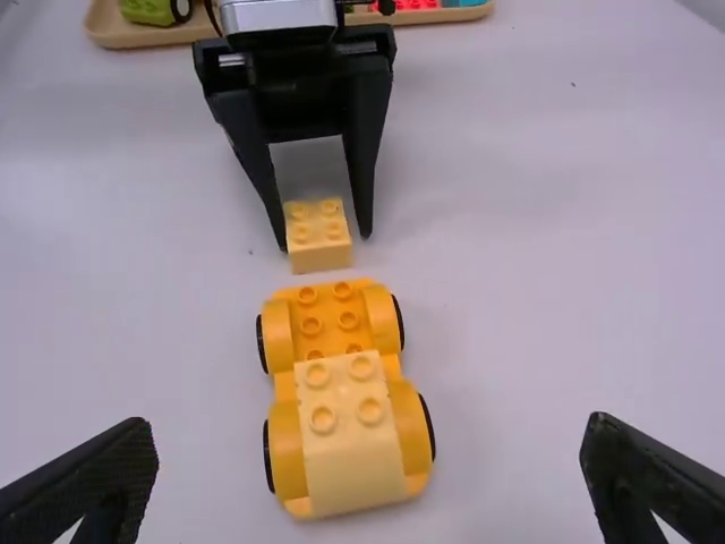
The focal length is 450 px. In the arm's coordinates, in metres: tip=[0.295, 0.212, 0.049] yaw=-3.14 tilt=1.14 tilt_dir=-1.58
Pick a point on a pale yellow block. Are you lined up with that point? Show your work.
Pale yellow block: at (318, 235)
Going straight down, the gripper lands at: (364, 507)
Offset right in the image: about -0.023 m
Offset up in the image: about 0.127 m
Image right, in the arm's axes = (cos(yaw), sin(yaw)) = (cos(-3.14), sin(-3.14)) = (-1.000, -0.002)
Image up, in the arm's axes = (-sin(yaw), cos(yaw)) = (0.002, -1.000)
Move = offset right * image right + offset up * image up = -0.023 * (-1.000, -0.002) + 0.127 * (0.002, -1.000) = (0.023, -0.127) m
Goal = tip + move = (0.295, 0.212) + (0.023, -0.127) = (0.318, 0.085) m
Distance to move = sqrt(0.023^2 + (-0.127)^2) = 0.129 m
Lined up (within 0.02 m)? 0.129 >= 0.02, so no
